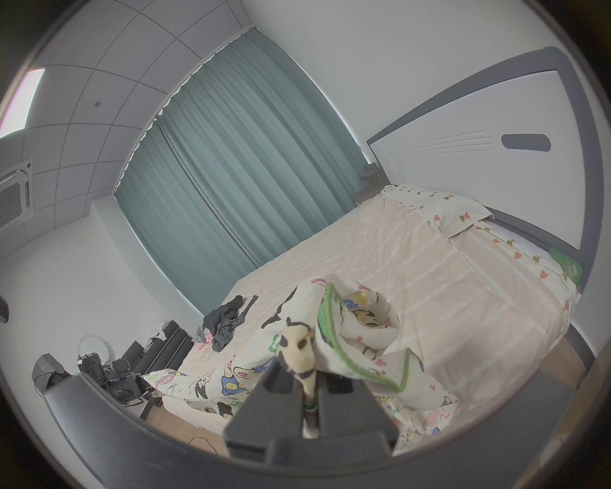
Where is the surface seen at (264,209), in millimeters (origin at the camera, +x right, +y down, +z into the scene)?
(-450, -393, 1791)

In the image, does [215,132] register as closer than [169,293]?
Yes

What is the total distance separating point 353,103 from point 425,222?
107.3cm

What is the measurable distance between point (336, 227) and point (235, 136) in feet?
4.742

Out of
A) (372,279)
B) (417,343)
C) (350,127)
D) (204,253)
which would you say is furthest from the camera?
(204,253)

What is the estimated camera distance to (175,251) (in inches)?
80.85

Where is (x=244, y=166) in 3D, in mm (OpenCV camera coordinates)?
(-654, -845, 1614)

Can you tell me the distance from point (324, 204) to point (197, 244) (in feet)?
5.750

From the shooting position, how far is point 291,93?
1317 millimetres

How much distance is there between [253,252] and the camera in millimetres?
1996

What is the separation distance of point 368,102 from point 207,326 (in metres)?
1.766

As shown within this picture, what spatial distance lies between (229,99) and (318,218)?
168.4 cm

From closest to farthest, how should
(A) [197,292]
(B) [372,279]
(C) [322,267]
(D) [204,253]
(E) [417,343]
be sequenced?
(E) [417,343] → (B) [372,279] → (C) [322,267] → (D) [204,253] → (A) [197,292]

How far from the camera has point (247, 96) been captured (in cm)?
132.3

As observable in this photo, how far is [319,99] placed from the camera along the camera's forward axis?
1338 millimetres

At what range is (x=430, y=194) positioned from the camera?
609 mm

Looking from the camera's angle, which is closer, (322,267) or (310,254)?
(322,267)

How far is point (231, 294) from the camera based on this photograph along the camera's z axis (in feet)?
5.201

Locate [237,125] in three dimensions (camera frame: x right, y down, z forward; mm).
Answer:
(-716, -1275, 1446)

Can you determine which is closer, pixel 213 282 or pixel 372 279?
pixel 372 279

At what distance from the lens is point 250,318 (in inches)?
35.92

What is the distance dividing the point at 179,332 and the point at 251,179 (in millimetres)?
2480

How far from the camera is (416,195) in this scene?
69.1 cm
